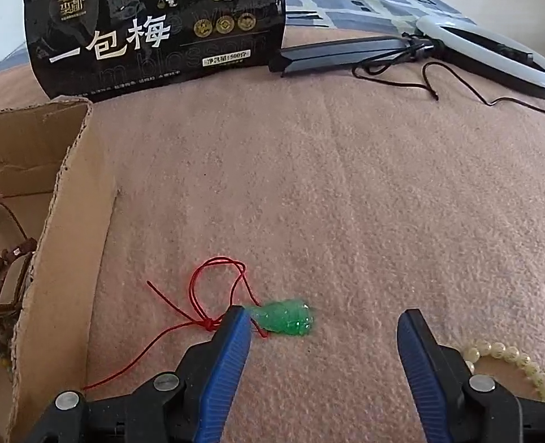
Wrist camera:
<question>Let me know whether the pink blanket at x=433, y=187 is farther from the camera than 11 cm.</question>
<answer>yep</answer>
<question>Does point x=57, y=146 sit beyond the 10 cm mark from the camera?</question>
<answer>yep</answer>
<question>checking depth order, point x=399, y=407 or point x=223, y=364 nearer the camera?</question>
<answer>point x=223, y=364</answer>
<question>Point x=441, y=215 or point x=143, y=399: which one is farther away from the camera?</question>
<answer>point x=441, y=215</answer>
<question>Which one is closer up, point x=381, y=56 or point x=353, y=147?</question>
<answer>point x=353, y=147</answer>
